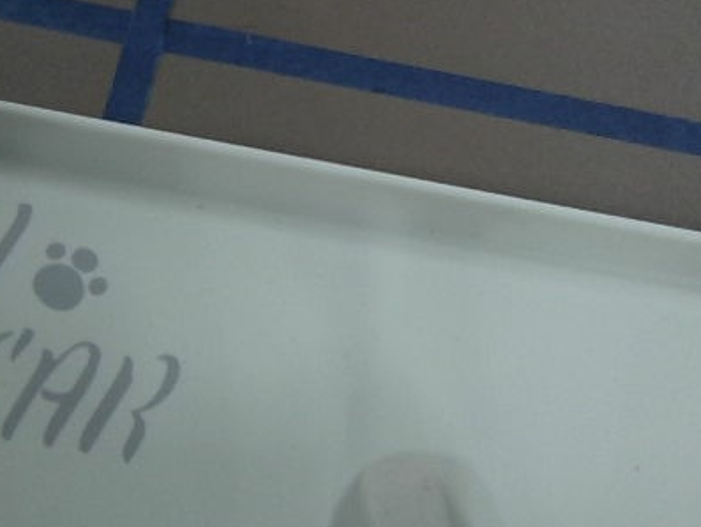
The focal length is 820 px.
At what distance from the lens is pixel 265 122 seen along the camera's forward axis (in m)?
0.207

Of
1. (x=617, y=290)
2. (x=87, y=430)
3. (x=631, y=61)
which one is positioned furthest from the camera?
(x=631, y=61)

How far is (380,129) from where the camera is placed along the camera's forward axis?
0.686 feet

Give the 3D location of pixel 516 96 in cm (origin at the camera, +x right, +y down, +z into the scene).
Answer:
(4.4, -4.4, 21.5)

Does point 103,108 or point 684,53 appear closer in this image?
point 103,108

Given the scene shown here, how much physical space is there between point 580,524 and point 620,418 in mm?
26

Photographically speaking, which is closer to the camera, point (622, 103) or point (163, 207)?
point (163, 207)

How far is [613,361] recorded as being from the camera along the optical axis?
19.7cm

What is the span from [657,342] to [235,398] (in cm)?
10.1

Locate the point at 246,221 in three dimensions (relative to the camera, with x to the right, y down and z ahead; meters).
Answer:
(-0.025, -0.010, 0.196)

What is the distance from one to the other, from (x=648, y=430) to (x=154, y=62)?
0.150 m

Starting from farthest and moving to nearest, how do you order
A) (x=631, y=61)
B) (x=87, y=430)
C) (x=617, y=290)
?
(x=631, y=61) > (x=617, y=290) > (x=87, y=430)

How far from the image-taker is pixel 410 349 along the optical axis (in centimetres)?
19.2

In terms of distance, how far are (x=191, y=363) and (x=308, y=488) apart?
3.8 centimetres

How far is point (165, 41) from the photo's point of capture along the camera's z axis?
21.0 cm

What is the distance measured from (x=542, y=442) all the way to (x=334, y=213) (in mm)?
71

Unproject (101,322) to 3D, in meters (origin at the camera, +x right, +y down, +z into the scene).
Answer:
(-0.056, 0.013, 0.185)

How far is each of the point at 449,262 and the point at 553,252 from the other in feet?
0.084

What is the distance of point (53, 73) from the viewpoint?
20.5cm

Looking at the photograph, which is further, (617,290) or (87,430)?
(617,290)

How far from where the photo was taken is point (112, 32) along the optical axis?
20.9cm

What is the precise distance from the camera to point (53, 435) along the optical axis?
178 millimetres

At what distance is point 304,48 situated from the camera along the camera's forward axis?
8.38 inches
